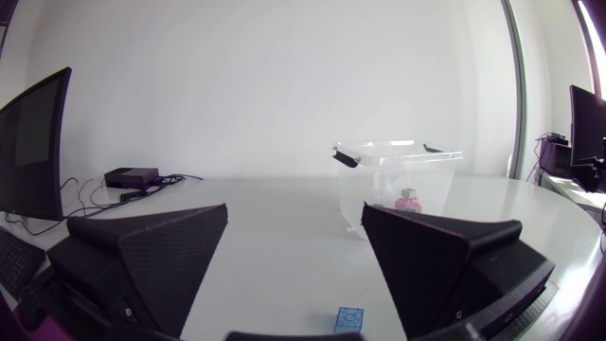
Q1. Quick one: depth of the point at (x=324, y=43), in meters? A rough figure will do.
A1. 0.73 m

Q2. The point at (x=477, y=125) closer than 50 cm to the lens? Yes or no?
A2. No

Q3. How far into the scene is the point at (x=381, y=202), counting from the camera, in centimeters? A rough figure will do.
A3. 37 cm

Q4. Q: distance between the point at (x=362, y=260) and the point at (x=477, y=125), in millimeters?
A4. 1015 mm

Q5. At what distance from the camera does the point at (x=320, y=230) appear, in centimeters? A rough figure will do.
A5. 45 cm

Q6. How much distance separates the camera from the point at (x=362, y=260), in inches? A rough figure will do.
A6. 13 in

